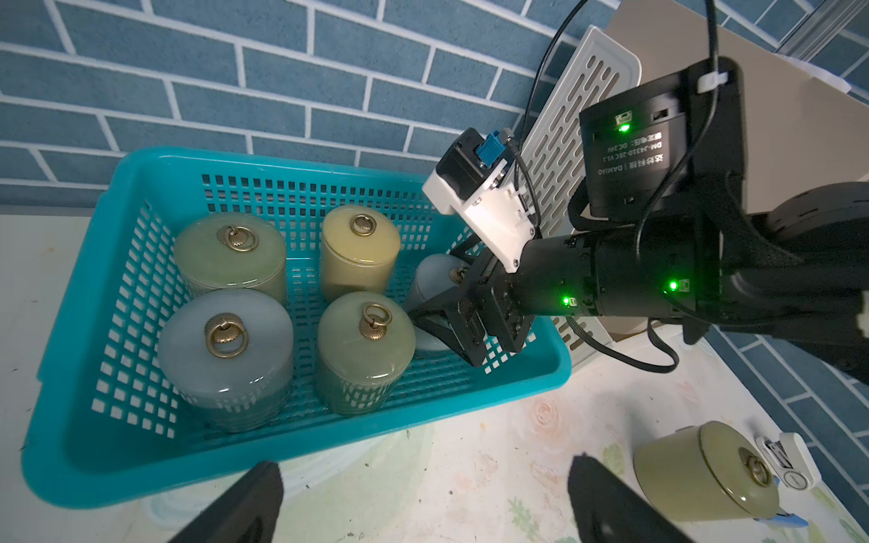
**Question:** is it lined up with the blue-grey tea canister near (432, 278) within 2 centimeters or not
(A) No
(B) Yes
**Answer:** (A)

**Question:** is it lined up with the green canister near (365, 347) within 5 centimeters or not
(A) Yes
(B) No
**Answer:** (B)

**Question:** Give the along-axis distance from the fingertip plane to the blue-grey tea canister near (432, 278).
(A) 20.1 centimeters
(B) 66.1 centimeters
(C) 36.5 centimeters
**Answer:** (A)

**Question:** If the gripper moves 20 centimeters in the direction it points, is it still short of the green canister near (365, 347), or not?
(A) No
(B) Yes
**Answer:** (A)

